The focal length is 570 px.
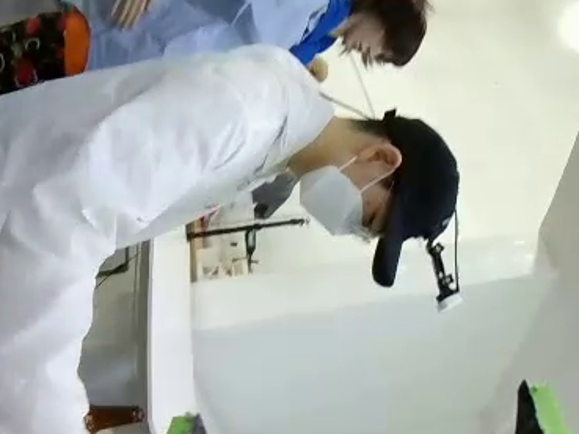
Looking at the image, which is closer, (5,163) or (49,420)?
(49,420)

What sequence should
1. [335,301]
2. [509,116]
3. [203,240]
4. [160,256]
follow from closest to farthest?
[160,256] < [335,301] < [203,240] < [509,116]

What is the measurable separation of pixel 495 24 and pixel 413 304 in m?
1.707

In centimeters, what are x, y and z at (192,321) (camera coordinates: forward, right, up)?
(240.9, -42.4, -44.8)

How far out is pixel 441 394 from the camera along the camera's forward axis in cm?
327.7

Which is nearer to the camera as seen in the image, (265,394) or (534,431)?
(534,431)

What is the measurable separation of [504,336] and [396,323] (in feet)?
2.245

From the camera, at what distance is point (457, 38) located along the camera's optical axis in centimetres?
304.7

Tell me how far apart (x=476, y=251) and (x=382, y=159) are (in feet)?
5.988

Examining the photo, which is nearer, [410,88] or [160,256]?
[160,256]

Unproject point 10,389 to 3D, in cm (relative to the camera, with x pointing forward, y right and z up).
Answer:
(48.7, -27.2, -16.0)

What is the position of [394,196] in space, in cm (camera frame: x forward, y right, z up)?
(83.4, 15.5, 3.1)

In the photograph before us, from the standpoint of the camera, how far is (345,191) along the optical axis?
84.0 centimetres

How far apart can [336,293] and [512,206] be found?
6.651 ft

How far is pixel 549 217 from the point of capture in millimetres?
2409

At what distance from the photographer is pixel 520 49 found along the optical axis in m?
3.109

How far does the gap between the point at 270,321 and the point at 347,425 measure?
1.438m

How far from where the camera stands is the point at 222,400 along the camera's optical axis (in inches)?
117.37

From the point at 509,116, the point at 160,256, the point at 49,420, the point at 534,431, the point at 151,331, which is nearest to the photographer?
the point at 534,431

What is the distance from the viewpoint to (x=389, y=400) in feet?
10.651

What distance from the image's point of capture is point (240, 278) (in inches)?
99.19

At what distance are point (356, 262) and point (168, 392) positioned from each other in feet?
3.562

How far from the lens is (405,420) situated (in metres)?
3.526
